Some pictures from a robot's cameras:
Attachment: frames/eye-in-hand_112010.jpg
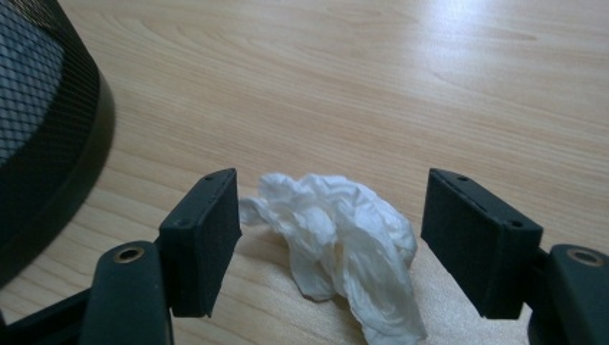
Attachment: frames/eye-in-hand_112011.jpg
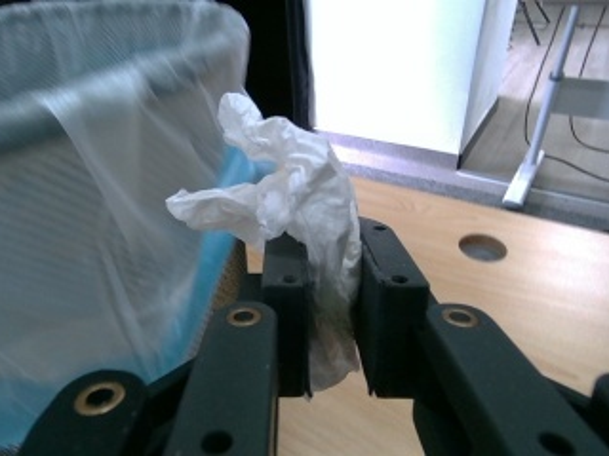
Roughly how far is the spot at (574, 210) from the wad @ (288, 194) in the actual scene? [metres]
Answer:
approx. 1.791 meters
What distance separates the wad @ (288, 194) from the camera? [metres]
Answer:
approx. 0.093 meters
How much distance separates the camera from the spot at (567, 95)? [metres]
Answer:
approx. 1.558 meters
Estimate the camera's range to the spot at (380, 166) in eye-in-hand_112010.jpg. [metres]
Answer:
approx. 0.145 meters
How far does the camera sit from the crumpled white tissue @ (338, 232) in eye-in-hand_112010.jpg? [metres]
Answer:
approx. 0.092 meters
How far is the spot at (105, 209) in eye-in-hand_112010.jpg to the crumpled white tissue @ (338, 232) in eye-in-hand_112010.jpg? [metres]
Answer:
approx. 0.109 meters
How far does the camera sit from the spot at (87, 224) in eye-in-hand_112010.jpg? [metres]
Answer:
approx. 0.135 meters
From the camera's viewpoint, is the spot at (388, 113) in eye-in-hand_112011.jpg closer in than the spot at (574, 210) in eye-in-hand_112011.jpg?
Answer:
no
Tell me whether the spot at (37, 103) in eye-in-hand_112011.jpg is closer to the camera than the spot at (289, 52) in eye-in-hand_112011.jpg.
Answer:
yes
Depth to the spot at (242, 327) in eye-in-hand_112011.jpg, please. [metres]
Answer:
approx. 0.067 meters
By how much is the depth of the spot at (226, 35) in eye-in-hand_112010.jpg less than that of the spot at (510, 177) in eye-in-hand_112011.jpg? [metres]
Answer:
1.522 meters
